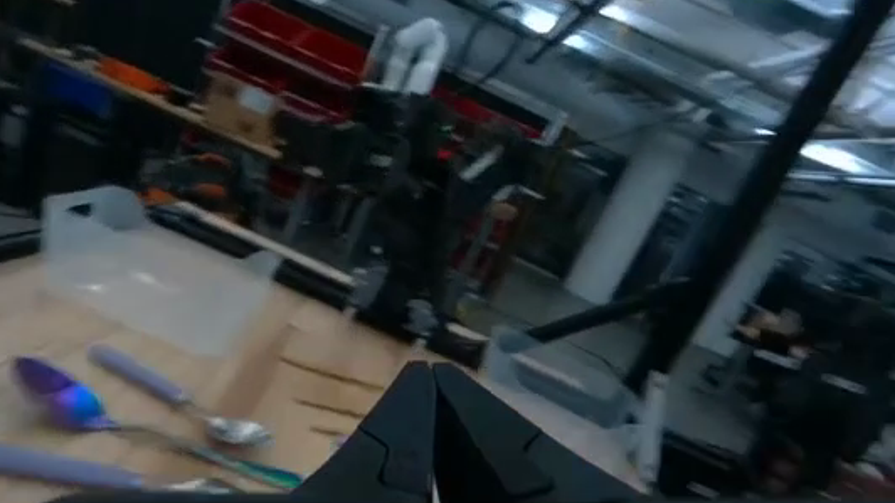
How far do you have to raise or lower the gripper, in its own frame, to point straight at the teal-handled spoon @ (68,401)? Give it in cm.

Down 12.3 cm.

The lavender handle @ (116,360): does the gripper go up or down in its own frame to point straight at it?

Down.

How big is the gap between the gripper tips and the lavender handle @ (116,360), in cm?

39.6 cm.

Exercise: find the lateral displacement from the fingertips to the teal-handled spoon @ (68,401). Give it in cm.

Left 21.3 cm.

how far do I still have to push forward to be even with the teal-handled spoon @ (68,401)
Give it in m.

0.202 m.

